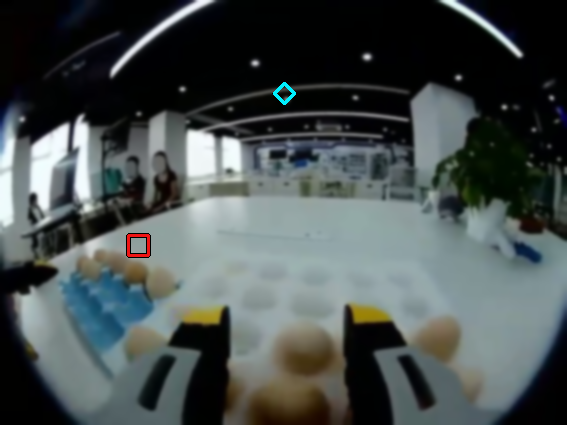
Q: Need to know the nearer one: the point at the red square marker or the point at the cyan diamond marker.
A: The point at the red square marker.
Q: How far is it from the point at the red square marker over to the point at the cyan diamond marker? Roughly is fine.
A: Approx. 4.71 meters.
